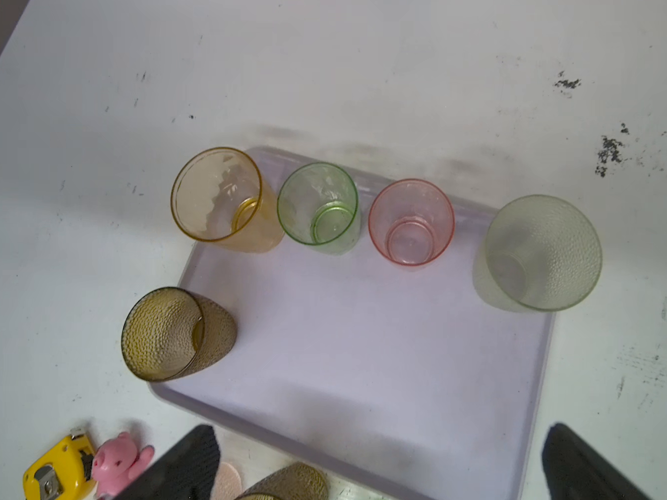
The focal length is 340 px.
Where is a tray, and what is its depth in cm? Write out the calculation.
Location: (378, 373)
Edges: (191, 254), (538, 392)
Apparent size = sqrt((538 - 191)**2 + (392 - 254)**2) = 373 px
Real size ~ 38.8 cm
Distance = focal length * real size / apparent size = 340 * 38.8 / 373 = 35.4 cm
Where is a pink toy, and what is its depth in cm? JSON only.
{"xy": [120, 462], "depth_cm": 31.2}
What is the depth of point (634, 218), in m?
0.35
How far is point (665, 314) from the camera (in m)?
0.33
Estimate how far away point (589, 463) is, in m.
0.08
